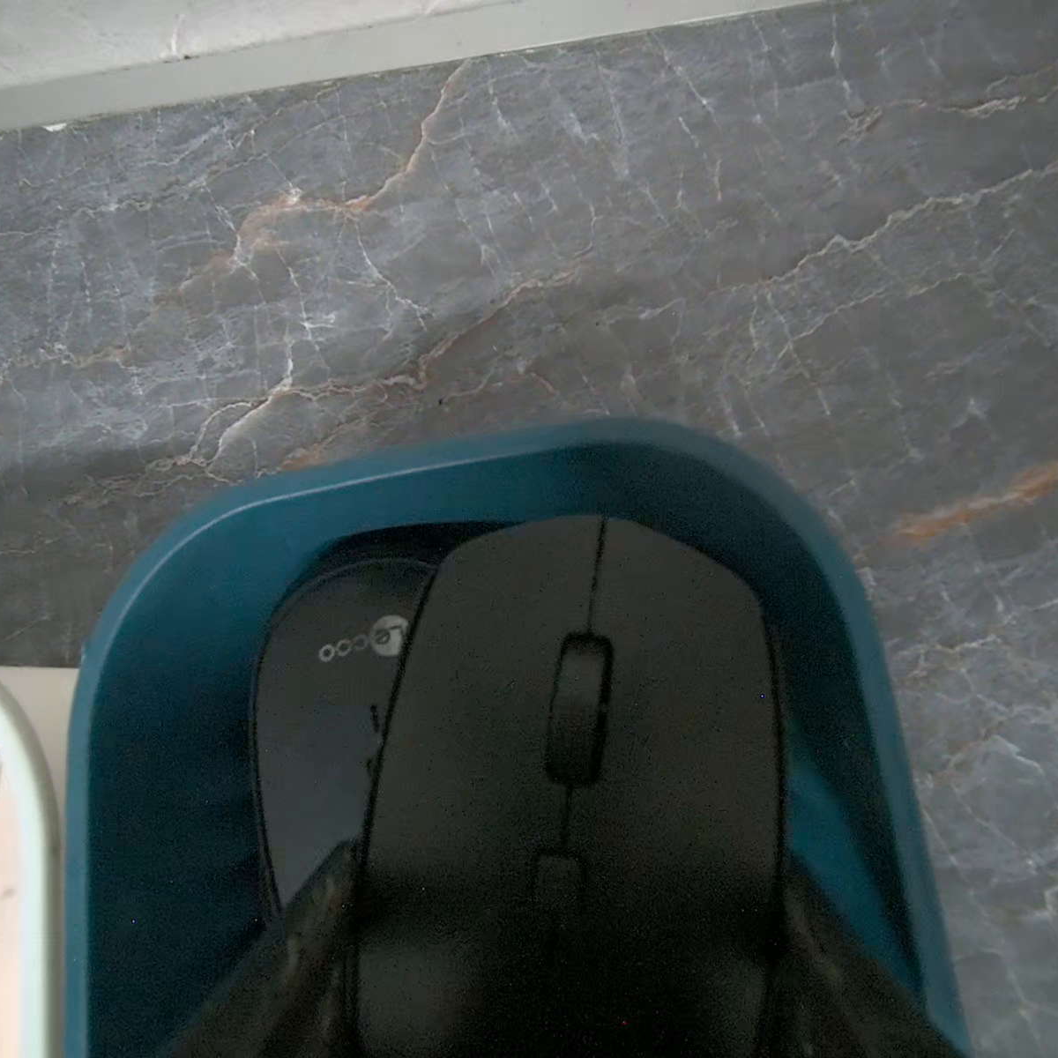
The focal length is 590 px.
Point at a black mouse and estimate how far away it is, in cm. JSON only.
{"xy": [573, 716], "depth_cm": 7.4}
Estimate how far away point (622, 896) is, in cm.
6.9
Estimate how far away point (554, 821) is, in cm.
7.2
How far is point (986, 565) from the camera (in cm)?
16.7
